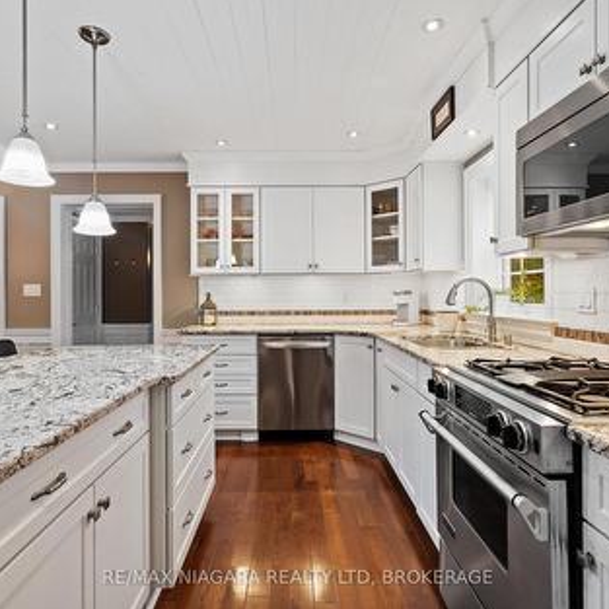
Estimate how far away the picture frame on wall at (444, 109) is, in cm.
270.1
